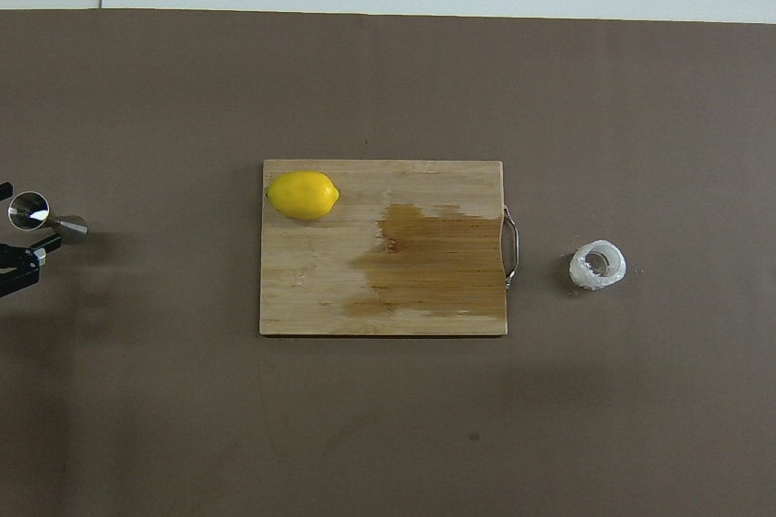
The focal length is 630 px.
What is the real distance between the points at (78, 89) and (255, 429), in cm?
54.5
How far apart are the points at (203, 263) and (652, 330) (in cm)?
62.9
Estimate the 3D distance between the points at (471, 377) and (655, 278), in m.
0.29
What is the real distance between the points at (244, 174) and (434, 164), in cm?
26.7
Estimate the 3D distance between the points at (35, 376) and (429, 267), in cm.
55.0
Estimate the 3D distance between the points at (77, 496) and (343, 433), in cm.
35.5
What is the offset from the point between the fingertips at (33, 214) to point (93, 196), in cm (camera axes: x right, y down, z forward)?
2.6, -3.4, 11.1
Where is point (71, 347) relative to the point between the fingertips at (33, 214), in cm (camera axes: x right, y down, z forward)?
1.1, 17.4, 7.6
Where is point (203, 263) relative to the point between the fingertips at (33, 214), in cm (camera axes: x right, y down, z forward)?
18.2, 6.1, 10.4
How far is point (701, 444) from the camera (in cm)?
85.4
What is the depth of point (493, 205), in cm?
87.9
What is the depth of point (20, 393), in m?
0.85
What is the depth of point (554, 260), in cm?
88.5
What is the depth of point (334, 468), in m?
0.85
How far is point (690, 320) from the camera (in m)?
0.88
